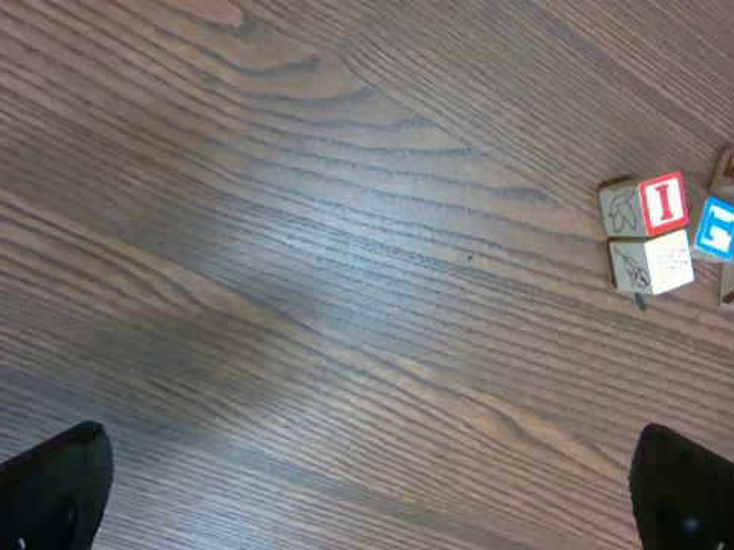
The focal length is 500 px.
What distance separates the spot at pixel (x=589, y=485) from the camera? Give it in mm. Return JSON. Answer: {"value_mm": 310}
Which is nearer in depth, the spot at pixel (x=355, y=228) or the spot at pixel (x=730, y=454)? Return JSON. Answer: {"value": "spot at pixel (x=355, y=228)"}
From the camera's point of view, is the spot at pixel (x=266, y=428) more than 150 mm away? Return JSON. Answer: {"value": true}
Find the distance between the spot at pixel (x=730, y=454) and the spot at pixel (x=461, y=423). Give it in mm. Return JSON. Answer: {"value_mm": 211}
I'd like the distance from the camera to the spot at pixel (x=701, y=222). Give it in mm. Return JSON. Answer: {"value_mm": 281}
